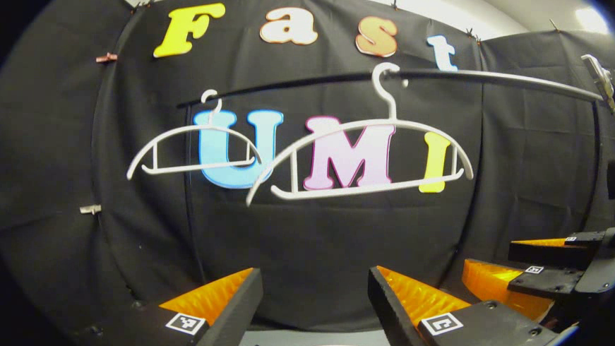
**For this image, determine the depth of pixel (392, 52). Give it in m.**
0.819 meters.

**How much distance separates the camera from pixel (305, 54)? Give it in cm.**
79.3 centimeters.

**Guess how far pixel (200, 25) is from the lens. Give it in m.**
0.687 meters.

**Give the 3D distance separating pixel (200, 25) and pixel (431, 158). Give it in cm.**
120.0 centimeters.

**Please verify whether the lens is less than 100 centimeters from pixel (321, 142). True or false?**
True.

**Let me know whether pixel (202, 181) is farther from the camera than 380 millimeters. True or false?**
True.

